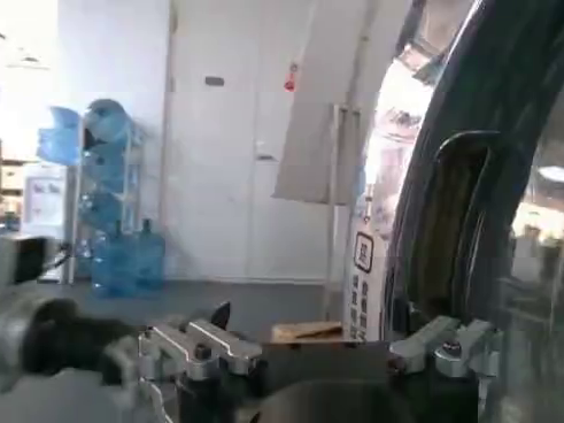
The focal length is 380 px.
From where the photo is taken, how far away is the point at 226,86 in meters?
3.389

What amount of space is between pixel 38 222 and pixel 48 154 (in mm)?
500

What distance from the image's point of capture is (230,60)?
339.5 centimetres

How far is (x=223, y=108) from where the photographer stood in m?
3.381

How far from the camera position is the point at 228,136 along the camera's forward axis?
3.381m

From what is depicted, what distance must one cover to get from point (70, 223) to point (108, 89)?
1.188 m

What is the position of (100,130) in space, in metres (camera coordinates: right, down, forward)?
(-1.363, -0.607, 2.919)

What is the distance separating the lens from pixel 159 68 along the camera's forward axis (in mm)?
3314

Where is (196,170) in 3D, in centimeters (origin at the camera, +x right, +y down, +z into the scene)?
(-73.5, -35.2, 334.5)

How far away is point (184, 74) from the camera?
3.350 meters

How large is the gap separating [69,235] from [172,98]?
1.394m

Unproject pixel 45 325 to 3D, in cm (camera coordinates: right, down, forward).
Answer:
(-21.4, 10.3, 34.8)

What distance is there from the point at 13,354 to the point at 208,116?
3209 millimetres

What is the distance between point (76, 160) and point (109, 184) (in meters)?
0.285

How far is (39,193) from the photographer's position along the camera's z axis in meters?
2.807

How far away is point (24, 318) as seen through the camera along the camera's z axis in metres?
0.336

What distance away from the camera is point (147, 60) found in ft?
10.828
